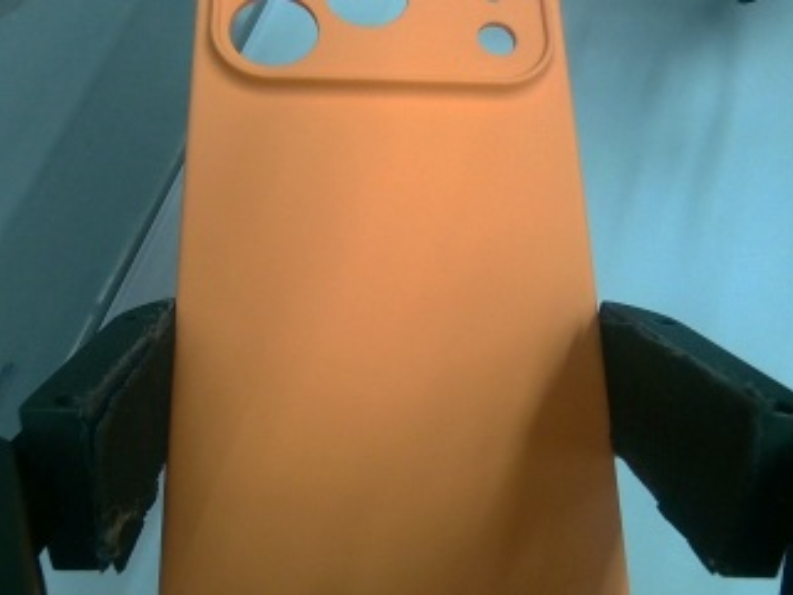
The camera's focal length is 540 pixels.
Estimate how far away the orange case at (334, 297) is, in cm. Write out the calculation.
Actual size ~ 7.1 cm
Endpoints: (179, 297), (593, 297)
Apparent size = 593 - 179 = 414 px
Depth = focal length * actual size / apparent size = 540 * 7.1 / 414 = 9.3 cm
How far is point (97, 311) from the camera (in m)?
0.17
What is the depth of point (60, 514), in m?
0.06
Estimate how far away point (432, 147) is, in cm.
9.6
